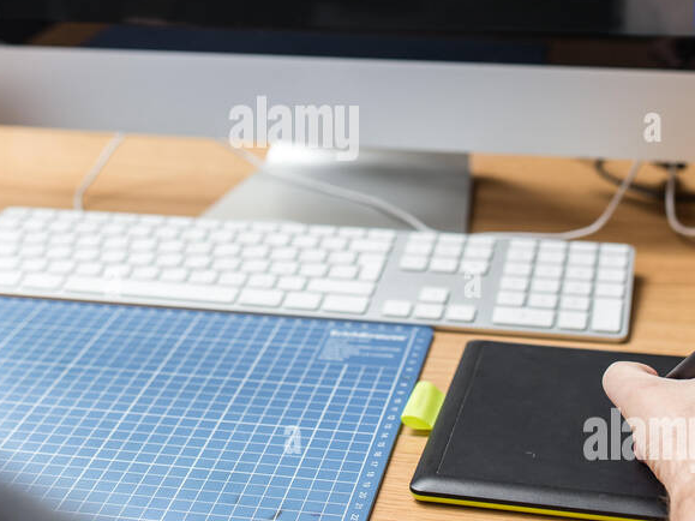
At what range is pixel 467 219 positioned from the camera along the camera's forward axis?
3.56 ft

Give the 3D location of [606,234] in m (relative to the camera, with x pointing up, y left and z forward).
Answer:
(0.02, -0.21, 1.06)

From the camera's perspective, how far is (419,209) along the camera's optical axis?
1.08 metres

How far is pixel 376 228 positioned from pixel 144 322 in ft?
0.74

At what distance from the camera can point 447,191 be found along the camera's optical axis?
111 cm

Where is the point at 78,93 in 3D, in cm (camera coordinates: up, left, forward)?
(14, 22, 107)

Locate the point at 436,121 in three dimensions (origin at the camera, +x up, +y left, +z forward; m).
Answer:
(0.11, -0.07, 1.02)

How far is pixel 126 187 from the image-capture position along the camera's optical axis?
1166 mm

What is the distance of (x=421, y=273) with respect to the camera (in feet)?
3.14

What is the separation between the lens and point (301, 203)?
1.10 meters

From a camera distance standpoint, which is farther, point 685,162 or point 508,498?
point 685,162

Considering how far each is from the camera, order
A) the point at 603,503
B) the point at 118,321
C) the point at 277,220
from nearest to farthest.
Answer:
the point at 603,503 < the point at 118,321 < the point at 277,220

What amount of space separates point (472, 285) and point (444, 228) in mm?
136

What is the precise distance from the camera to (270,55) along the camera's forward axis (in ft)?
3.36

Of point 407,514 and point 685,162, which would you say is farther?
point 685,162

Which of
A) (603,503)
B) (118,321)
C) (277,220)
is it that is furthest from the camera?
(277,220)

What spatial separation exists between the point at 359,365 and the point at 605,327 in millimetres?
168

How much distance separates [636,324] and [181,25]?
1.37 ft

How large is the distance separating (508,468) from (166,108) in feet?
1.54

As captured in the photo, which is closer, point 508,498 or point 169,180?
point 508,498

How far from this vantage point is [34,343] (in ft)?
2.87

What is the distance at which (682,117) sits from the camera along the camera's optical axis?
975 mm

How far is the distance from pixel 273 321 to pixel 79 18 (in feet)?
1.05
